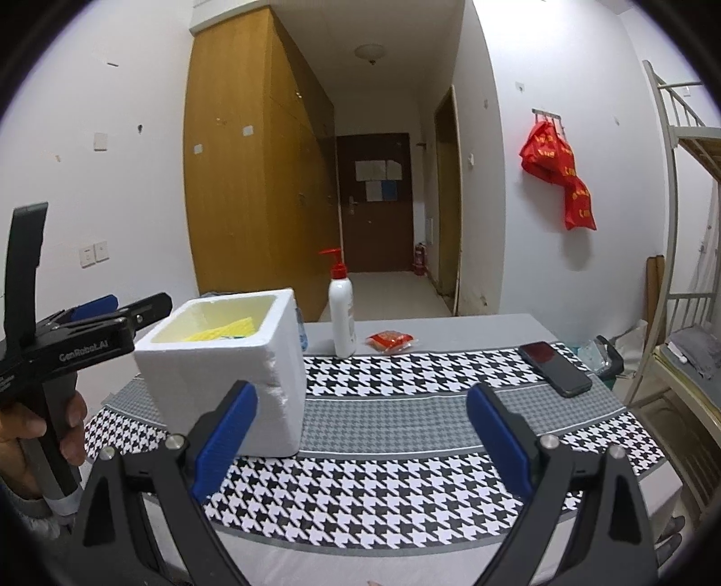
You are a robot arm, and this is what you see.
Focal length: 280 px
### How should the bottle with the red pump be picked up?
Grip its body, keeping it upright and not pressing the pump.

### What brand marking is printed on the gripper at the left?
It is marked "GenRobot.AI" in pale letters.

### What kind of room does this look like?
It looks like a dorm-style room with a metal bunk bed and tall wooden cupboards.

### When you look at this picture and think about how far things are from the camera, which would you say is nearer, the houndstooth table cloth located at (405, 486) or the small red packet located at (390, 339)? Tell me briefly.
I'd say the houndstooth table cloth.

